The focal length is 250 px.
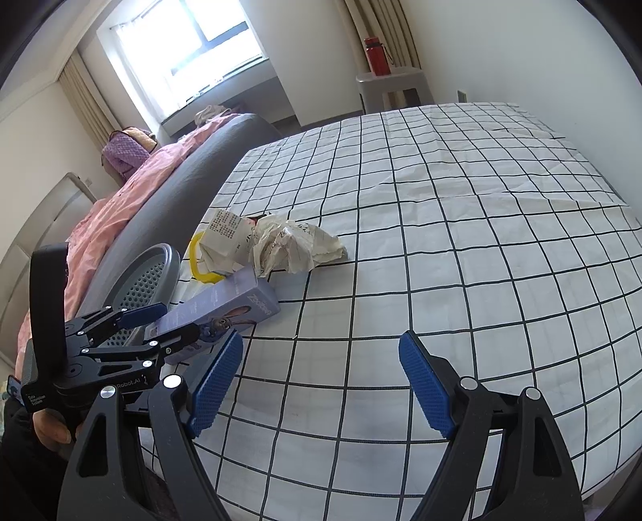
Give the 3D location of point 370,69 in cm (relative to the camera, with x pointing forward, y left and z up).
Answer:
(129.3, -34.4, 139.7)

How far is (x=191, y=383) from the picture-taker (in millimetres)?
73

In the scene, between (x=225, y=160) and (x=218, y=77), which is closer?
(x=225, y=160)

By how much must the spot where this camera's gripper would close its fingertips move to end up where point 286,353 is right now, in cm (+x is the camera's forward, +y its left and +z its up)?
(6.7, 3.0, -3.4)

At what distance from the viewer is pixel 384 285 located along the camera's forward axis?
0.672 ft

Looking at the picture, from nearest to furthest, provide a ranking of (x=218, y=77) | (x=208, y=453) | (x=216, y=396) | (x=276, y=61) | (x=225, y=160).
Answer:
(x=216, y=396)
(x=208, y=453)
(x=225, y=160)
(x=276, y=61)
(x=218, y=77)

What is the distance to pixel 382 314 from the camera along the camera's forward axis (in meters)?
0.188

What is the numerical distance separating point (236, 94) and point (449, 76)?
1.817m

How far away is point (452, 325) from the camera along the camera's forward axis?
161mm

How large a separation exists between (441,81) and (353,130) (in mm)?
1155

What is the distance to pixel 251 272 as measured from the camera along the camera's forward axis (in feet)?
0.684

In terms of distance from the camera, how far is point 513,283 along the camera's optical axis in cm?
15.8

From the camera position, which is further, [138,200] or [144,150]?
[144,150]

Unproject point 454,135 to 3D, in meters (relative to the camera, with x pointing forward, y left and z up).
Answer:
(0.325, -0.221, 0.222)

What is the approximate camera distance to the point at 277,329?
215mm

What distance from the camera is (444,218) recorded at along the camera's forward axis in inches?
8.93

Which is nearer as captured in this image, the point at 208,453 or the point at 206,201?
the point at 208,453

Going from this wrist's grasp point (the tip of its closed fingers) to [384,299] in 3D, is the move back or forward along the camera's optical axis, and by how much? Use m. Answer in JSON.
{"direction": "forward", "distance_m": 0.067}

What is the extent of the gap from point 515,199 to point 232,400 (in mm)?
351

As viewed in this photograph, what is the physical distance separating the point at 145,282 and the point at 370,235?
1.576ft

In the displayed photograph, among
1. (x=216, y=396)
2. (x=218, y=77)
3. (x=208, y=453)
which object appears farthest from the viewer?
(x=218, y=77)

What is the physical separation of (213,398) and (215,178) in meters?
0.820

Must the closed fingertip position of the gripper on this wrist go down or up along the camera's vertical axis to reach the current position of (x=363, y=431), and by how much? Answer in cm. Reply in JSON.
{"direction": "down", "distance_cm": 7.2}

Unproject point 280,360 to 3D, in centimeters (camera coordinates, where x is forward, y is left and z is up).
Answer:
(19.4, 3.4, -7.7)

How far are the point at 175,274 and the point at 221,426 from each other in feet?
0.773

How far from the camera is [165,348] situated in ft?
0.503

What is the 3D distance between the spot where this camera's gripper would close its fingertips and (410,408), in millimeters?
80
